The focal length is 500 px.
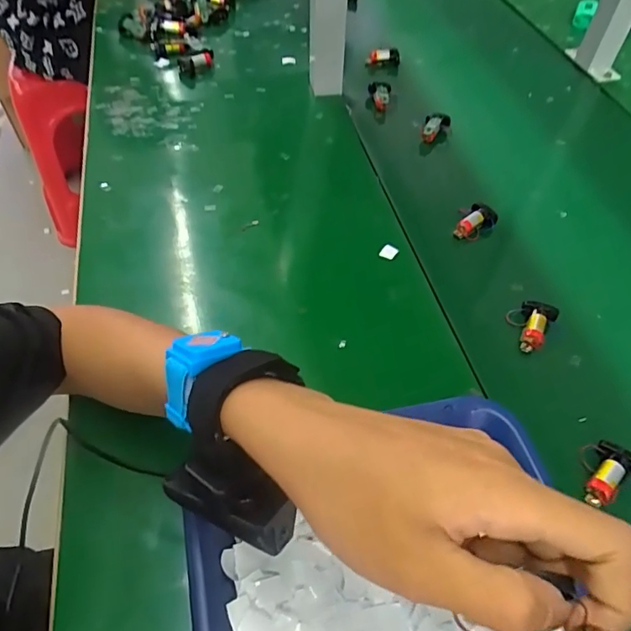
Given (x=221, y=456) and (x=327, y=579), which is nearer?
(x=221, y=456)

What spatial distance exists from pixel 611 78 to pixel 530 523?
0.842 m

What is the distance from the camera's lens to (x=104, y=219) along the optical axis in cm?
53.0

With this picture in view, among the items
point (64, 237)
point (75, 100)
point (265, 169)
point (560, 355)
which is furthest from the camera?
point (64, 237)

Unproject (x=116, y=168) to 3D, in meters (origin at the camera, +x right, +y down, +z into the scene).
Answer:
(-0.233, -0.173, 0.583)

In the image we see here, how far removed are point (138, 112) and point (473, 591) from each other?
0.662 meters

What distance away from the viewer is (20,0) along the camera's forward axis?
98.9cm

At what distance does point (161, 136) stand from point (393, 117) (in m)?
0.321

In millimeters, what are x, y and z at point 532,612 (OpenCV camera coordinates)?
(70, 96, 161)

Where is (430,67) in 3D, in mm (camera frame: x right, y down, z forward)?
(180, -389, 780)

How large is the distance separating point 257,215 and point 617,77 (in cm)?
62.9

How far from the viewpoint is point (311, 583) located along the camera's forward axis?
1.047 ft

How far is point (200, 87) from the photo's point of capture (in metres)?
0.725

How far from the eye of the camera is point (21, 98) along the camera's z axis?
1.245m

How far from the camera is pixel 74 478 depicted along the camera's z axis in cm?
34.0

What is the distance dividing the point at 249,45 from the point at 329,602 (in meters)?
0.779

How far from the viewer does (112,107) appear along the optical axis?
2.110 feet

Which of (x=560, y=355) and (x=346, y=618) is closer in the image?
(x=346, y=618)

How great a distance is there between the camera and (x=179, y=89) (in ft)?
2.353

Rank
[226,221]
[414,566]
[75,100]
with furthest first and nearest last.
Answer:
[75,100] > [226,221] > [414,566]

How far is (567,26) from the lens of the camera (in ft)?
2.890

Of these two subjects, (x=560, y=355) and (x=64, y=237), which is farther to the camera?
(x=64, y=237)

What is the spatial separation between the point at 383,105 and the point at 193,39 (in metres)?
0.307
